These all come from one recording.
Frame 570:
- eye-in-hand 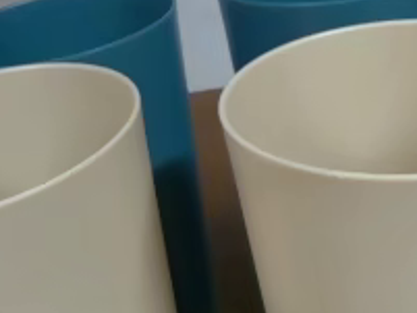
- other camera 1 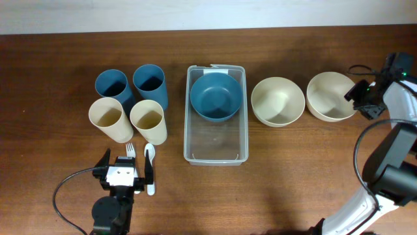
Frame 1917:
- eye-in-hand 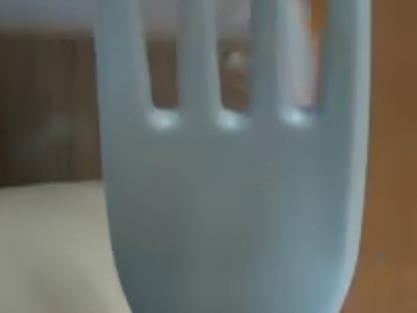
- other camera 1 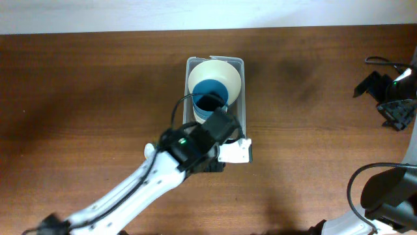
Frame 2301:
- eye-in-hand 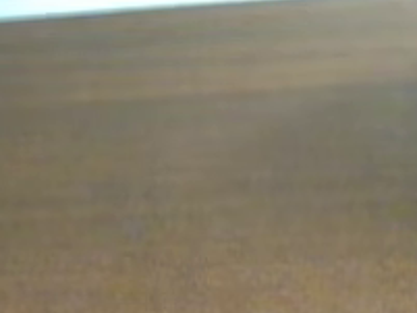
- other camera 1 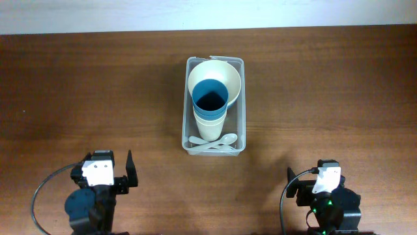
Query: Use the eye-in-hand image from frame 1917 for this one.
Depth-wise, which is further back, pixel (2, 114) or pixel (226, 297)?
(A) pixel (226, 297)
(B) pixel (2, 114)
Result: B
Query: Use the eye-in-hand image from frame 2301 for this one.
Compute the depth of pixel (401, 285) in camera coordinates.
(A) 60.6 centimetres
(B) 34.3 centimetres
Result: B
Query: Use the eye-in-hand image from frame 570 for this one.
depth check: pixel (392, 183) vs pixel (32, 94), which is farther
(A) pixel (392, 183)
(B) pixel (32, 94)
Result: B
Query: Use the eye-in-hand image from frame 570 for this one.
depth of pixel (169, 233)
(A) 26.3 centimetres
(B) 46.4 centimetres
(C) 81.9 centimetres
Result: A
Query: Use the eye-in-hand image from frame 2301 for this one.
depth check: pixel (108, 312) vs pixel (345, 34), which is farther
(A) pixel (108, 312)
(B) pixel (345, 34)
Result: B
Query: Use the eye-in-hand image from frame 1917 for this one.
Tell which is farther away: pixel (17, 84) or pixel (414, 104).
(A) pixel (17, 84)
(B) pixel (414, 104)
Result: A
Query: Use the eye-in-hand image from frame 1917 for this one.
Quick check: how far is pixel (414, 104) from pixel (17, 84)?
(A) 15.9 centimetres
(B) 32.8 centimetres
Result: A
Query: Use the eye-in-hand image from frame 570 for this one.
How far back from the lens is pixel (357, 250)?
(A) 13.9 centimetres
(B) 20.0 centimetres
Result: A
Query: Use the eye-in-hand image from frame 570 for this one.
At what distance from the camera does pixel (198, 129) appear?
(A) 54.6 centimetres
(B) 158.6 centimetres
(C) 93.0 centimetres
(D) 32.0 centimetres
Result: A
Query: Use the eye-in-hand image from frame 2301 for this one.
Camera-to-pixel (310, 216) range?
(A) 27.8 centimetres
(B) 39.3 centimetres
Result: B
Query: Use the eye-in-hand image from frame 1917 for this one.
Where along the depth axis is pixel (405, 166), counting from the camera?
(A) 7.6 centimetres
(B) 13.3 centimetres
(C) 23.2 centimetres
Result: C
